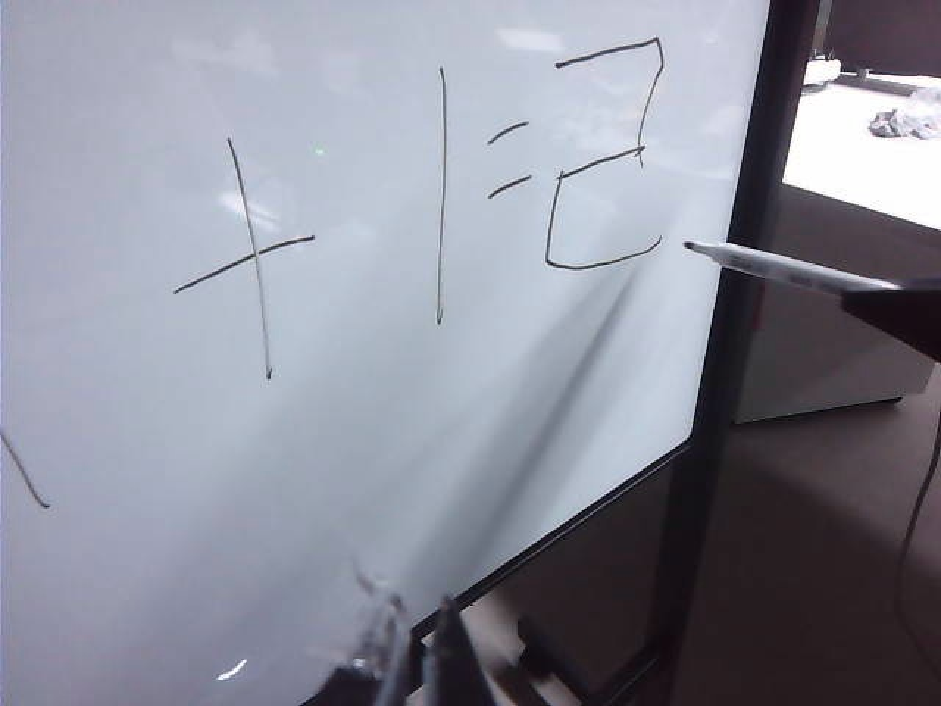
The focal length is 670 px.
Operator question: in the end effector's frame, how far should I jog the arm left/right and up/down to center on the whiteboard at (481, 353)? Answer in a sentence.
Move 0.6 cm to the right and 11.1 cm down.
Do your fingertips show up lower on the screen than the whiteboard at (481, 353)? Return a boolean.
True.
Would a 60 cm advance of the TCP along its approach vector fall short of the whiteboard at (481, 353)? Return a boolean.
False
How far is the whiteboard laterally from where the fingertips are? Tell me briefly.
Best guess: 0.6 cm to the right.
